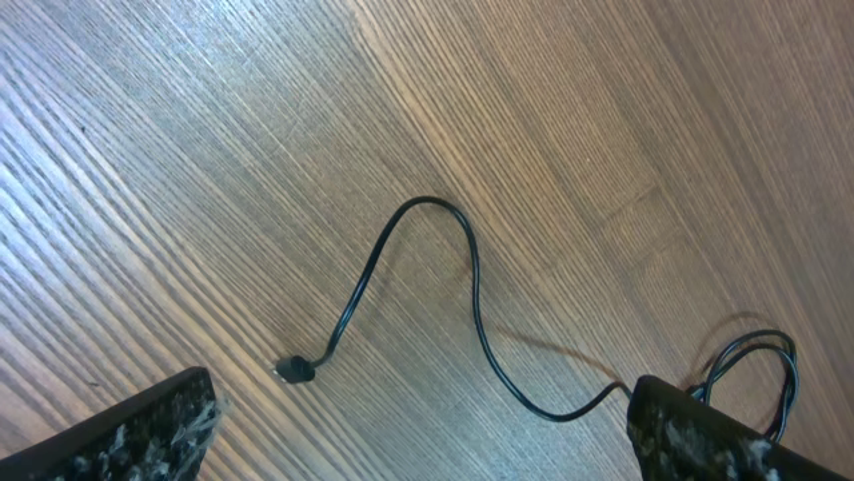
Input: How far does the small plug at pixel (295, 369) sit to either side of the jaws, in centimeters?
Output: left: 6.8 centimeters
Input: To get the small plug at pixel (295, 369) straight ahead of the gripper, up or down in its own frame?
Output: down
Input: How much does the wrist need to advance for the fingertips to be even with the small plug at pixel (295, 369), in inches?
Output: 4.0 inches
